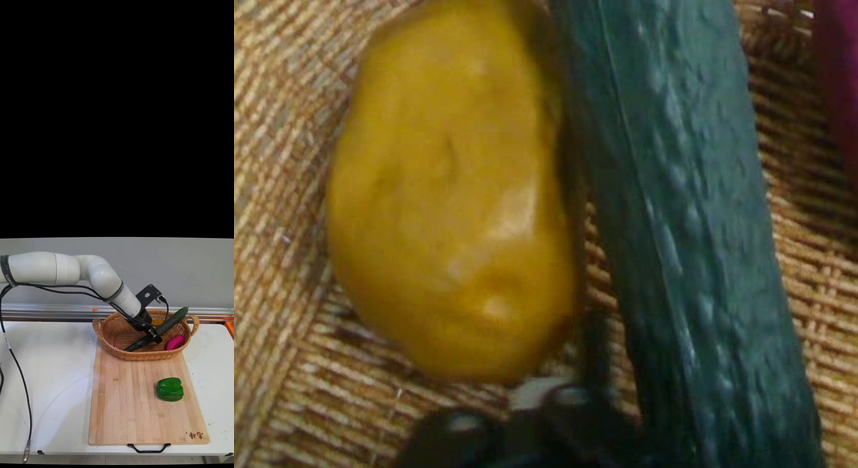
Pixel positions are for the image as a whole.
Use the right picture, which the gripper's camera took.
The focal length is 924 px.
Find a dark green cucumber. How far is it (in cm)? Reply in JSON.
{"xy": [675, 162], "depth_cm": 17.6}
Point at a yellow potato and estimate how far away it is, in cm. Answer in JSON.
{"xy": [451, 184], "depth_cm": 19.4}
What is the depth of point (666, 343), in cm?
17.8
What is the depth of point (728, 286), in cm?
17.6
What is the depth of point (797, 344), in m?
0.184
